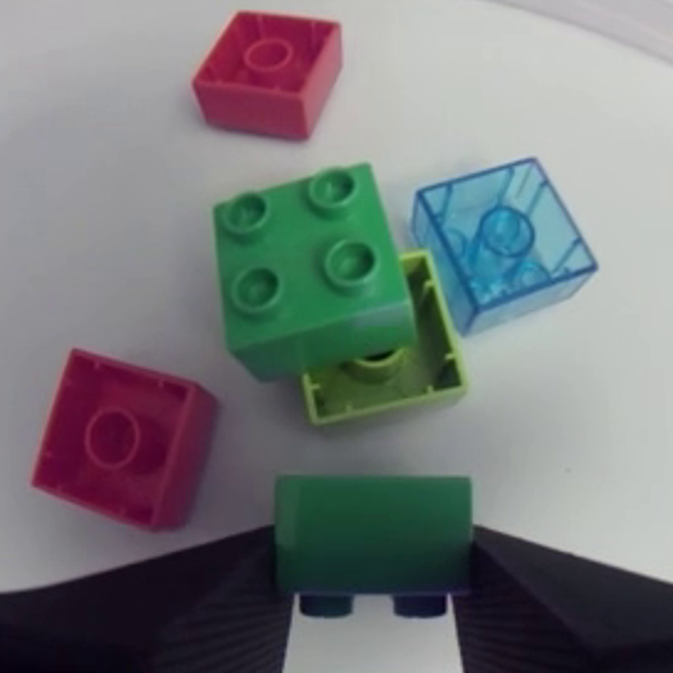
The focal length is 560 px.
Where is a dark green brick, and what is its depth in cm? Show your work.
Pixel: (372, 528)
Edges: (275, 538), (471, 538)
Apparent size = 471 - 275 = 196 px
Actual size ≈ 3.4 cm
Distance = focal length · actual size / apparent size = 560 · 3.4 / 196 = 9.7 cm
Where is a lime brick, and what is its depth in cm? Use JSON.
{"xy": [411, 382], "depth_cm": 11.5}
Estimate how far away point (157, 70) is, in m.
0.15
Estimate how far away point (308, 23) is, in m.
0.13
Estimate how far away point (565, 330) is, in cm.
13.6
